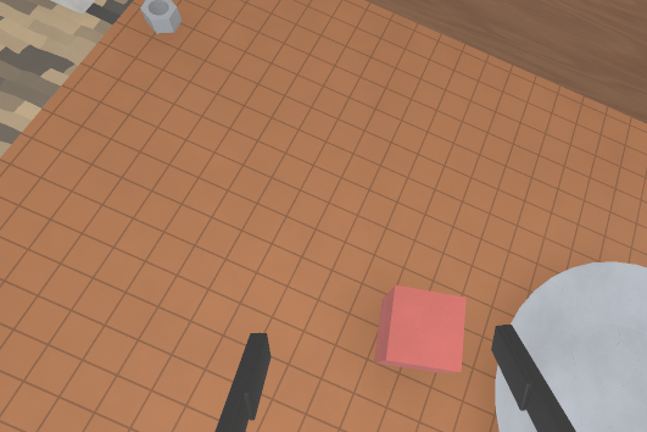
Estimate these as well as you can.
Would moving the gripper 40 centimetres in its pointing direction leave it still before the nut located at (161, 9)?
nope

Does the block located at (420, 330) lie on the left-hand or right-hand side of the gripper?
right

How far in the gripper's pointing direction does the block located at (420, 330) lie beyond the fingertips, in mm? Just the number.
58

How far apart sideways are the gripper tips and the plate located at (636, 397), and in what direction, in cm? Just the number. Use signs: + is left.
-20.2

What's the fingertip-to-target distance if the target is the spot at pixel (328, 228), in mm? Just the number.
150

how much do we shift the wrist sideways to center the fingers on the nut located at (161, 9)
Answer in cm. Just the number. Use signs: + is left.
+17.8

